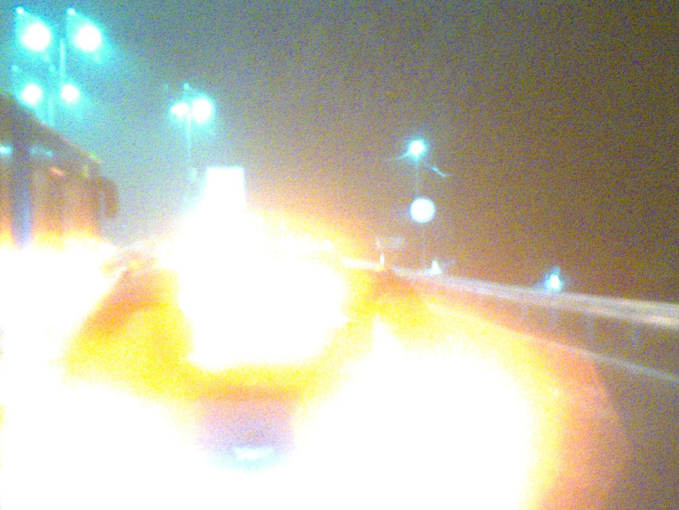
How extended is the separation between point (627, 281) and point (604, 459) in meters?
37.9

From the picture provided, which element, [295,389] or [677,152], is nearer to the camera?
[295,389]

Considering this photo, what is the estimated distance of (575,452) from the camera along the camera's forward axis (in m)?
15.3

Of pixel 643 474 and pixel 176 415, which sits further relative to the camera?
pixel 643 474

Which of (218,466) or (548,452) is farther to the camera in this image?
(548,452)

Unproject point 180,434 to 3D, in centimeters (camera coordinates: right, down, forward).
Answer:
(-50, 56, 623)

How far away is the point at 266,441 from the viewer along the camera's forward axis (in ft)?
20.4

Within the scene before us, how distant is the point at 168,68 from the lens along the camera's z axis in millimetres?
6412

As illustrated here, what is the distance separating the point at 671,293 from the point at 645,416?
25.2 metres

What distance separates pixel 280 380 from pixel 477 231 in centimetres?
6123

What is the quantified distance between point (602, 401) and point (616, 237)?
35163 mm

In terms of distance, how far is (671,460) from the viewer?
1491cm

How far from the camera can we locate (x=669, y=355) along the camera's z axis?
30.3 meters

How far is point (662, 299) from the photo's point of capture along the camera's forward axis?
43.4 meters

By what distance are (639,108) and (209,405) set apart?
39172 mm

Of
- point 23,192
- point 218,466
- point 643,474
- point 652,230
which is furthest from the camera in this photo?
point 652,230

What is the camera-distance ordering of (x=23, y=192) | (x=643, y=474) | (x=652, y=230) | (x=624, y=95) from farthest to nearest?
(x=652, y=230), (x=624, y=95), (x=23, y=192), (x=643, y=474)

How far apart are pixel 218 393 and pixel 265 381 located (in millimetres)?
158

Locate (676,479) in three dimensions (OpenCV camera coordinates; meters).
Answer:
(2.30, 1.52, 13.65)

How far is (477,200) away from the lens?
221 ft

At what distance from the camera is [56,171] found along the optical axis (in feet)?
61.2

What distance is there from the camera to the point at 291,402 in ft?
20.6

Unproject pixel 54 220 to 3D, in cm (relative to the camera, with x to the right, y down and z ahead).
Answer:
(-267, -32, 1862)
